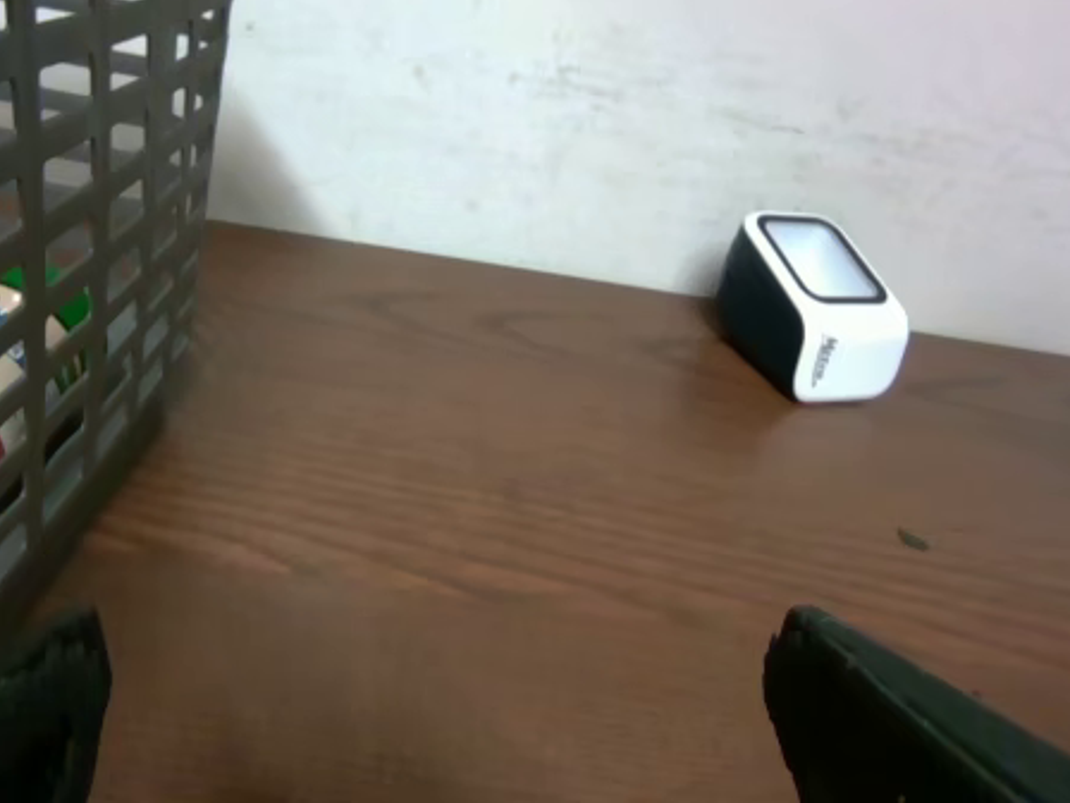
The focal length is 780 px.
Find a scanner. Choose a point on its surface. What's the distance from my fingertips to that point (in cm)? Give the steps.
Where the fingertips would meet: pixel (426, 648), depth ≈ 9.5 cm
Scanner: pixel (818, 304), depth ≈ 48.3 cm
Forward = object depth - fingertip depth = 48.3 - 9.5 = 38.8 cm
Right of the fingertips ≈ 24.1 cm
Down from the fingertips ≈ -7.7 cm
Distance = √(forward² + right² + down²) = √(38.8² + 24.1² + (-7.7)²) = 46.3 cm
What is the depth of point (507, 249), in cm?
61.8
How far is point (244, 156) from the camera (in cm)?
58.6
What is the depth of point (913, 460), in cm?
46.7
